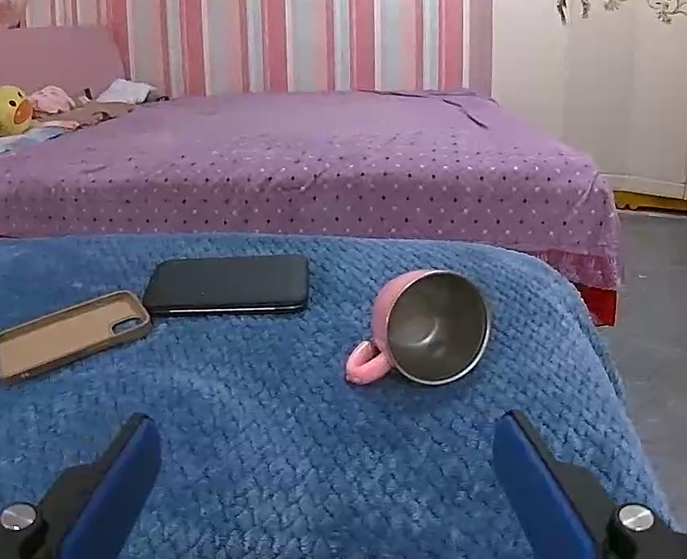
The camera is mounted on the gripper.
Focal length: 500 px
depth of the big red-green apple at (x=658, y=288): not in this picture
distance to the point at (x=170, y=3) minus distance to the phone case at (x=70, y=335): 219.6 cm
